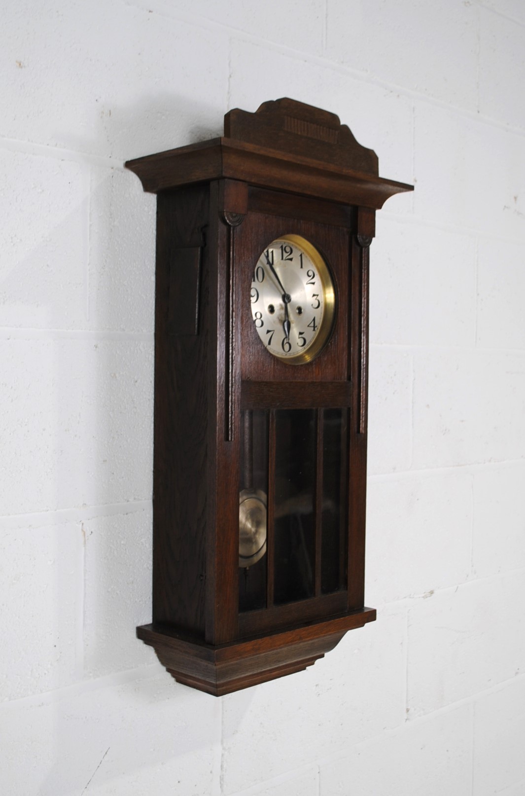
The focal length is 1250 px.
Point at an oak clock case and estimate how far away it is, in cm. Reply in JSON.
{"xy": [260, 395], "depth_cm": 162.1}
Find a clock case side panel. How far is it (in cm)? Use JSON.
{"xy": [181, 408], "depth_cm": 163.1}
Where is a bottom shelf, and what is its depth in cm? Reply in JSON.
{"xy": [247, 653], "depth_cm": 159.8}
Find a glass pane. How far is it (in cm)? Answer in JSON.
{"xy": [253, 511], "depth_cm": 164.2}
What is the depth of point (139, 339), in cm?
167.5
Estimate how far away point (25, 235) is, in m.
1.562
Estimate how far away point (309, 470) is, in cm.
169.6
